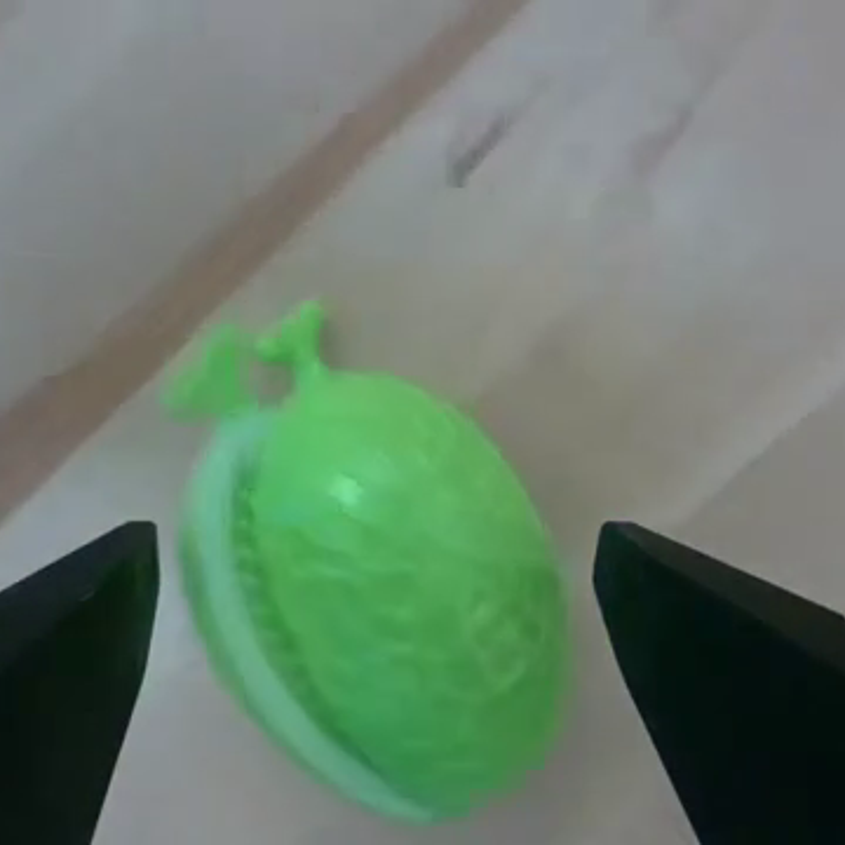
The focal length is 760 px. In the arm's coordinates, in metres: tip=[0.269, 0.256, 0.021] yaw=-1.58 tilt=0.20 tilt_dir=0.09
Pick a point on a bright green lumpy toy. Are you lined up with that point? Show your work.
Bright green lumpy toy: at (374, 571)
Going straight down, the gripper lands at: (391, 546)
Offset right in the image ≈ -0.003 m
Offset up in the image ≈ -0.004 m
Image right, in the arm's axes = (cos(yaw), sin(yaw)) = (cos(-1.58), sin(-1.58)) = (-0.009, -1.000)
Image up, in the arm's axes = (-sin(yaw), cos(yaw)) = (1.000, -0.009)
Move = offset right × image right + offset up × image up = -0.003 × (-0.009, -1.000) + (-0.004) × (1.000, -0.009) = (-0.004, 0.003) m
Target = tip + move = (0.269, 0.256) + (-0.004, 0.003) = (0.265, 0.259) m
Distance to move = √((-0.004)² + 0.003²) = 0.005 m
Lined up (within 0.02 m)? 0.005 < 0.02, so yes
